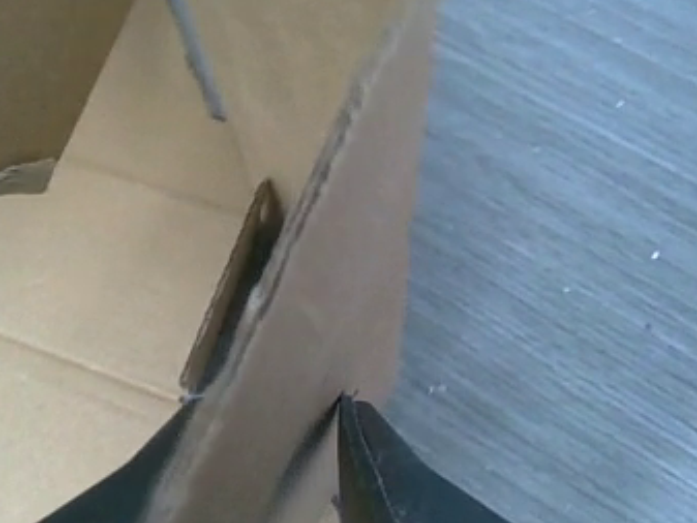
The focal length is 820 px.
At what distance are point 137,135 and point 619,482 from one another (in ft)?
0.579

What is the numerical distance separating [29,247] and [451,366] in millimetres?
136

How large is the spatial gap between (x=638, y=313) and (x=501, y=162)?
5.8 centimetres

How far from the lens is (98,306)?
245 millimetres

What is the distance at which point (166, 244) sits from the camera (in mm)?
249

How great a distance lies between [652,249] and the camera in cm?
23.6

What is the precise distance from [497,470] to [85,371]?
124 mm

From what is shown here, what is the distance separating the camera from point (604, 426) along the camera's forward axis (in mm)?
226

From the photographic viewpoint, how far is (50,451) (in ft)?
0.773

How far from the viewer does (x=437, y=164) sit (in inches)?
9.76

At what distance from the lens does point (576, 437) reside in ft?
0.740

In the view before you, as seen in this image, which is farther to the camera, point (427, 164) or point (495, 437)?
point (427, 164)

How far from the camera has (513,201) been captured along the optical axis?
0.243m

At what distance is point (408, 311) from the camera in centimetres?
23.8

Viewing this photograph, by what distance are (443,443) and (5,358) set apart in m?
0.136

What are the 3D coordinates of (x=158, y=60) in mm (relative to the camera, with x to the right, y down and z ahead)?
(-62, -65, 264)

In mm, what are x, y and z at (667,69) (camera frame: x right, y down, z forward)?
(93, -56, 249)

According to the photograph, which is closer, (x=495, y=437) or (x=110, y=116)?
(x=495, y=437)

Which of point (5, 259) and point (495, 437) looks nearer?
point (495, 437)

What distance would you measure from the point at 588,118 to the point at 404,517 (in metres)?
0.186

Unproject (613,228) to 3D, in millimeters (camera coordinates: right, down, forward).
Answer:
(75, -9, 239)
